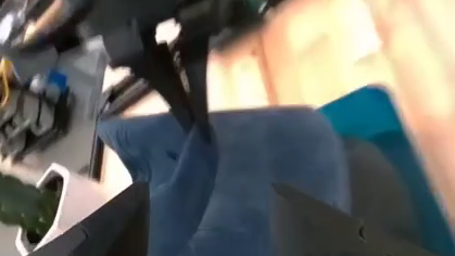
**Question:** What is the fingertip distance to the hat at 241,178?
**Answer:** 124 mm, roughly.

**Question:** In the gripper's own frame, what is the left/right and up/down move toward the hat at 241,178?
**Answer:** Shift 30 mm right and 47 mm down.

